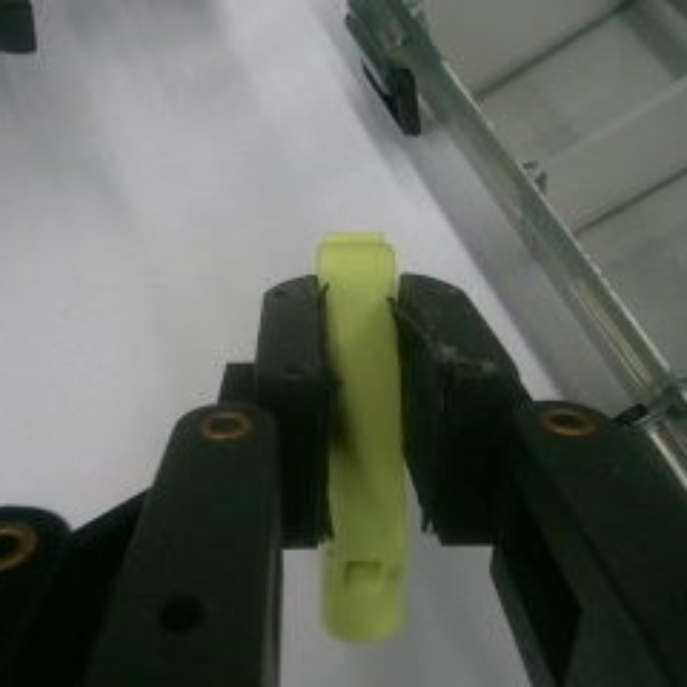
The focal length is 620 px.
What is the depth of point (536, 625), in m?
0.07
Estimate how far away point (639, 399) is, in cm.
11.4
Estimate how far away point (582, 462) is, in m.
0.07
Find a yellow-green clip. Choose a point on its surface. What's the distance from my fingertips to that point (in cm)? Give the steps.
Where the fingertips would meet: pixel (363, 379), depth ≈ 11.2 cm
Yellow-green clip: pixel (362, 427), depth ≈ 9.5 cm
Forward = object depth − fingertip depth = 9.5 − 11.2 = -1.7 cm
Right of the fingertips ≈ -0.1 cm
Down from the fingertips ≈ 0.6 cm
Total distance = √(forward² + right² + down²) = √((-1.7)² + (-0.1)² + 0.6²) = 1.8 cm
